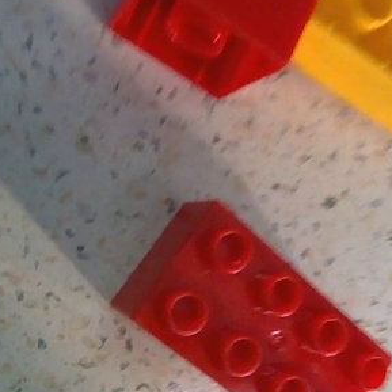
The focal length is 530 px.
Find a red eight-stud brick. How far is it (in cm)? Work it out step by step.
Pixel: (253, 327)
Edge pixels: (220, 383), (299, 274)
Size in pixels = sqrt((299 - 220)**2 + (383 - 274)**2) = 135 px
Real size ~ 3.0 cm
Distance = focal length * real size / size in pixels = 530 * 3.0 / 135 = 11.8 cm
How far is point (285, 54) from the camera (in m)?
0.10
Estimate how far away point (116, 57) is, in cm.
12.1
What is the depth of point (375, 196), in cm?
14.8
